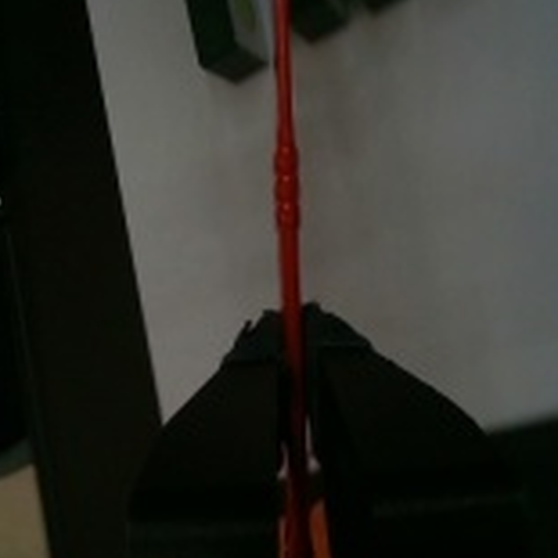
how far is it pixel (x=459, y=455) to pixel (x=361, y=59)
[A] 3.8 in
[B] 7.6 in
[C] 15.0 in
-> B
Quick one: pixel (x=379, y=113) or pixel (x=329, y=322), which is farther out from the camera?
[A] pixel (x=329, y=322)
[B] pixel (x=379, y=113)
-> B
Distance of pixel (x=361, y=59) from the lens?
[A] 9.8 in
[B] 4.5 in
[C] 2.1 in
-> A
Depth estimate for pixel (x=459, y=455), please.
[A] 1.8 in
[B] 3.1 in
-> B
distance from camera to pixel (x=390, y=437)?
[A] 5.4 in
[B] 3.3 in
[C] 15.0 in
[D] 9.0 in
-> B
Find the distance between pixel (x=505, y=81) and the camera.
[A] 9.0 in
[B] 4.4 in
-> A
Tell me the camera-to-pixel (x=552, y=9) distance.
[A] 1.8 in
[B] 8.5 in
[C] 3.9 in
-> B
